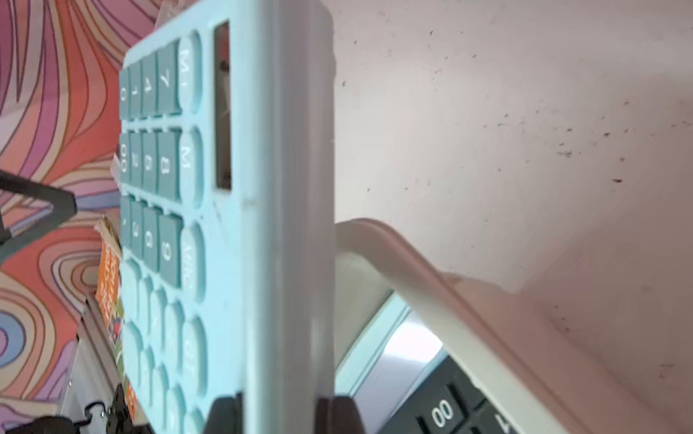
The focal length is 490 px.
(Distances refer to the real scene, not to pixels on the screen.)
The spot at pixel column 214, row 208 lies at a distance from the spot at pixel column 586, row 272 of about 0.24 metres.
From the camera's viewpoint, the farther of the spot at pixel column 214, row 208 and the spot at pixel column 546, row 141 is the spot at pixel column 546, row 141.
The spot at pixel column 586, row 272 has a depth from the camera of 0.28 metres.
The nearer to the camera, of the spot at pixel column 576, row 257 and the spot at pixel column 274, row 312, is the spot at pixel column 274, row 312.
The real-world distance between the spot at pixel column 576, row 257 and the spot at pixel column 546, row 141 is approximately 0.06 metres.
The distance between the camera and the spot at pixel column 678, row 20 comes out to 0.26 metres.
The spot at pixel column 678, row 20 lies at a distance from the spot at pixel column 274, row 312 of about 0.28 metres.
